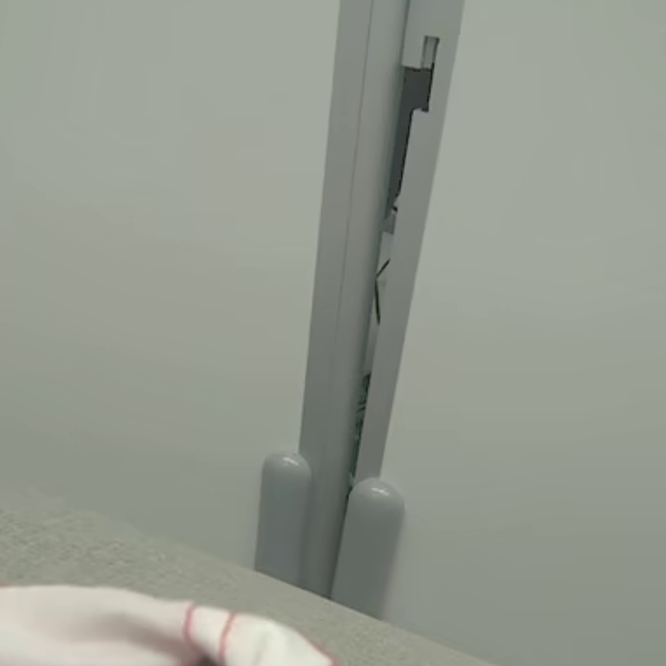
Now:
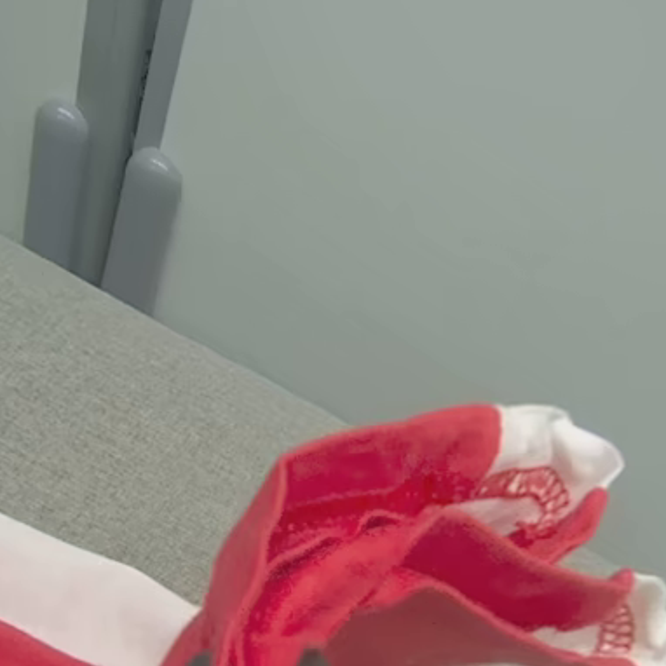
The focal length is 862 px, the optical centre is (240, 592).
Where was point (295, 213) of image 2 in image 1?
[522, 513]
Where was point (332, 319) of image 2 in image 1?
[576, 611]
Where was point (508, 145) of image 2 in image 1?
out of view
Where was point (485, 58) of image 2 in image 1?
out of view
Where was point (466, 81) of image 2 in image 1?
out of view
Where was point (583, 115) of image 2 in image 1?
out of view
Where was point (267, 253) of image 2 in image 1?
[497, 555]
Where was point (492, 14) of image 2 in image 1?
out of view
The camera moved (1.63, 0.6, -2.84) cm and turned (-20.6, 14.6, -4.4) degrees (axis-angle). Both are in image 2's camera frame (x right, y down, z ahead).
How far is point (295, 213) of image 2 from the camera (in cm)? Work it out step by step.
In image 1: (522, 513)
Lens distortion: small
Corrected for the turn = (522, 513) rotated by (20.6, -14.6, 4.4) degrees = (324, 202)
Shift in x = 324 - 295 = 29 px
Pixels from centre = 324 - 240 = 84 px
Depth = (focal length * move right - pixels from centre * move ahead) / shift = (862 * 1.63 - 84 * (-2.84)) / 29 = (1405.06 - (-238.56)) / 29 = 1643.62 / 29 = 56.7 cm
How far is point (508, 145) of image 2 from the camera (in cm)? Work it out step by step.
In image 1: out of view, so can't triangulate
Depth by eye ~ 48.0 cm
